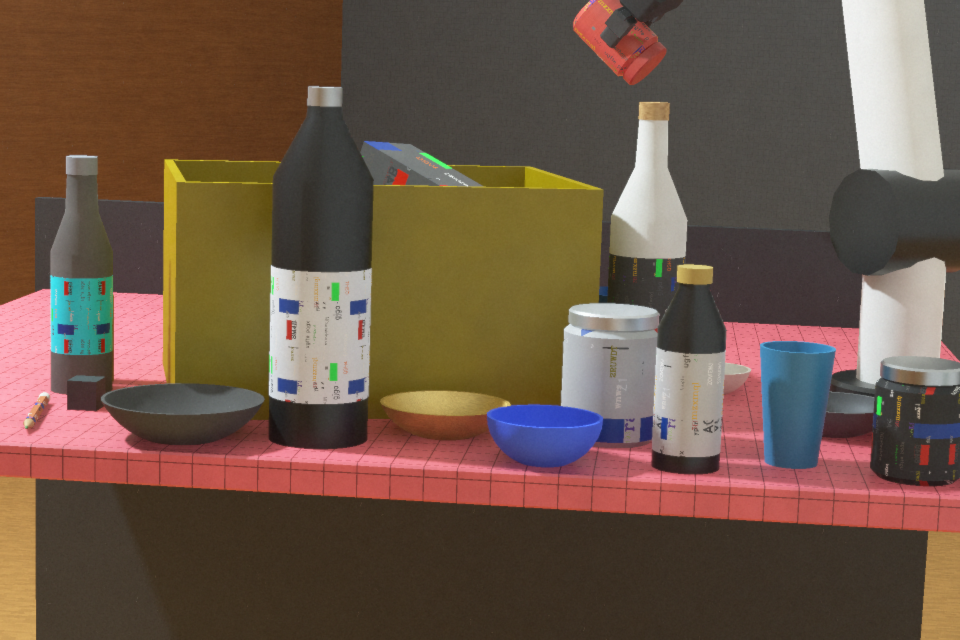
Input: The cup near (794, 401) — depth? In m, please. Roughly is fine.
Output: 1.6 meters.
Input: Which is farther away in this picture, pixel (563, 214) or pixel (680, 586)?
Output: Pixel (680, 586).
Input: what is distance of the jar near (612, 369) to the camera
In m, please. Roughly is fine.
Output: 1.6 meters.
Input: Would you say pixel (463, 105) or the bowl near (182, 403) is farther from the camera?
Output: Pixel (463, 105).
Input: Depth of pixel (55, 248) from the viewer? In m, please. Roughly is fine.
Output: 1.8 meters.
